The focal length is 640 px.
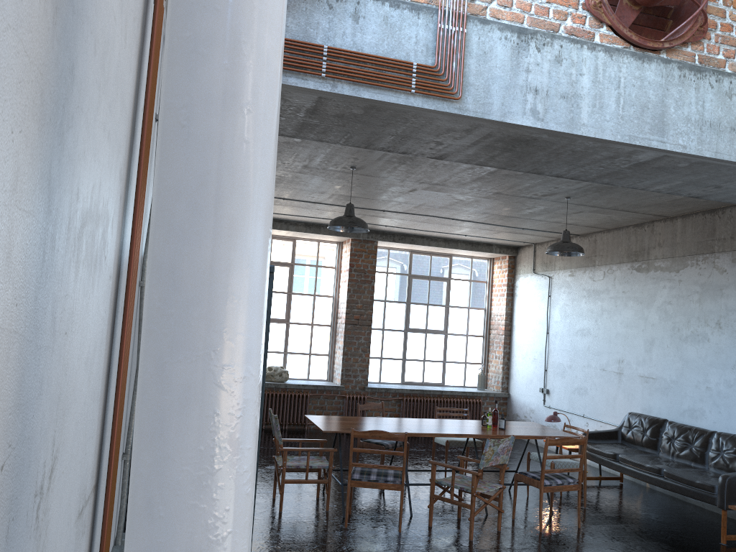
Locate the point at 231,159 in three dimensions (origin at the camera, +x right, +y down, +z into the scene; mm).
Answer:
(-160, -137, 749)

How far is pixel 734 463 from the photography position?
23.9ft

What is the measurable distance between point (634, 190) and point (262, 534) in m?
5.78

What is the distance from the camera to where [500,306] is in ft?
44.6

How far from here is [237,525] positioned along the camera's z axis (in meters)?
0.75

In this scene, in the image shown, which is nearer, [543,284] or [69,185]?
[69,185]

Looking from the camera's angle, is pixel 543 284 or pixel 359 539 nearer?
pixel 359 539

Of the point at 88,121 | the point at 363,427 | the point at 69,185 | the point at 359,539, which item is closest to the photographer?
the point at 69,185

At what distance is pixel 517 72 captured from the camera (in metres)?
4.24

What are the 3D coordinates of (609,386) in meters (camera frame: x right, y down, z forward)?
(3.86, 1.76, 10.18)

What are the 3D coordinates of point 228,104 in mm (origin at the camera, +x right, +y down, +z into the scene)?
(-164, -202, 749)

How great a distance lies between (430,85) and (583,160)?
1.62 metres

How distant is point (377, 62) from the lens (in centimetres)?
393

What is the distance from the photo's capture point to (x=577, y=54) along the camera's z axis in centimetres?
437

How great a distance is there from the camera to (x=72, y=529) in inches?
53.4

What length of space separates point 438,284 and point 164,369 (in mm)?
13219

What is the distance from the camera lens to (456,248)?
13.0m

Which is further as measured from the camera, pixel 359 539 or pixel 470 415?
pixel 470 415

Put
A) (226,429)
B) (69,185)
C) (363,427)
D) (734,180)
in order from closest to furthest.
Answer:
(226,429)
(69,185)
(734,180)
(363,427)

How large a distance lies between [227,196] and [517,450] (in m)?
11.4

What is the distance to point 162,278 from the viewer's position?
29.2 inches

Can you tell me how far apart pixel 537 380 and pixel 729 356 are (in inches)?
178

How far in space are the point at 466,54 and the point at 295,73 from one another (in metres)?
1.14
